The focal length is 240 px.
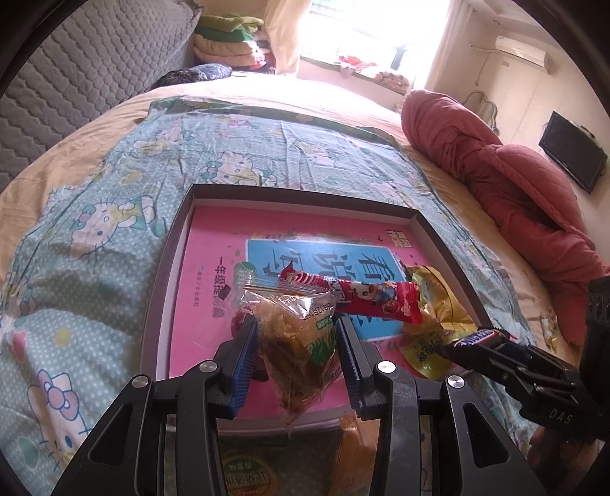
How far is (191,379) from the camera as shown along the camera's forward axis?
6.6 cm

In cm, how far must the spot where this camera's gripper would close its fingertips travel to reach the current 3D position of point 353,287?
5.3

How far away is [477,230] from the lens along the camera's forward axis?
42.4 centimetres

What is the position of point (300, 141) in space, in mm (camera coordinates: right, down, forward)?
(1, -244, 437)

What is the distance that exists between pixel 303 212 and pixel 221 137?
249 millimetres

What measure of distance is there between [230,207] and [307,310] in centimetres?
18.5

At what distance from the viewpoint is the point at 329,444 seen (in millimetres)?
121

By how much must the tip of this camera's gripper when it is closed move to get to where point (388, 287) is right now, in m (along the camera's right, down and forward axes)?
(0.066, -0.016, 0.036)

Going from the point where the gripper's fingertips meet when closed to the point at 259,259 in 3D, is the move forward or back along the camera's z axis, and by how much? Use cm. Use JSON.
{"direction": "forward", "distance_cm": 8.4}

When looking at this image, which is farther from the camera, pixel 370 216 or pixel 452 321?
pixel 370 216

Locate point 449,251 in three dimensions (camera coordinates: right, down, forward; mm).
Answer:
(189, -13, 256)

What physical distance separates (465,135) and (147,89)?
4.058 feet

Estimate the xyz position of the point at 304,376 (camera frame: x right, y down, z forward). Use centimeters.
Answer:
(0.2, 5.3, 10.0)

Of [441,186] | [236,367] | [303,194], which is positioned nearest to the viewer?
[236,367]

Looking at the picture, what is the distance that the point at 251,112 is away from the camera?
48.4 cm

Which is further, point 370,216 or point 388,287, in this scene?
point 370,216

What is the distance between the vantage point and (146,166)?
0.273 meters

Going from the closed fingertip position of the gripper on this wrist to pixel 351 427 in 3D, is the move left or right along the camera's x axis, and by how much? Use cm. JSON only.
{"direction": "right", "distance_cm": 2.5}

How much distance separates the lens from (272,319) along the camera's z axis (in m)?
0.103

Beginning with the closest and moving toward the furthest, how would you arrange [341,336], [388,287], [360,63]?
[341,336]
[388,287]
[360,63]

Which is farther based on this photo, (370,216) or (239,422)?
(370,216)

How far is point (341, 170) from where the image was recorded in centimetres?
39.4

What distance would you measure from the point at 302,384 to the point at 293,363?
0.040 ft

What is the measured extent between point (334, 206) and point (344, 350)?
0.710 feet

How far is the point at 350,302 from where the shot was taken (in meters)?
0.161

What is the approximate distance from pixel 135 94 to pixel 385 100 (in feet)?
9.214

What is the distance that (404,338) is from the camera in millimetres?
190
